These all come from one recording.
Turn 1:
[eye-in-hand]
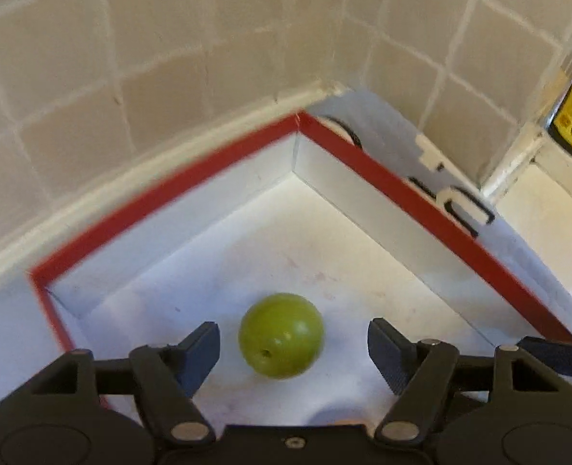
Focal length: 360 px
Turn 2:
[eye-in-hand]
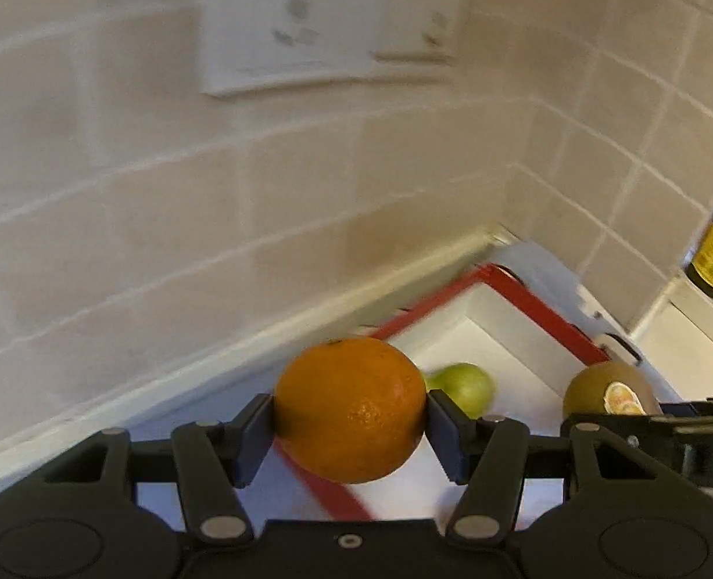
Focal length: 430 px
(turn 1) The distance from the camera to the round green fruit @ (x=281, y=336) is 187 millimeters.
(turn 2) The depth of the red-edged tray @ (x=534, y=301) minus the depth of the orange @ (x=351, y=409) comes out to 205 millimeters.
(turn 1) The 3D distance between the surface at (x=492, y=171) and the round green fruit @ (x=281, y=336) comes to 229 millimeters.
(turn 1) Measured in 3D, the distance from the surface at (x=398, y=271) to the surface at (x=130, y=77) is 243 millimeters.
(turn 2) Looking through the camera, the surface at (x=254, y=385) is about 303 millimeters away.
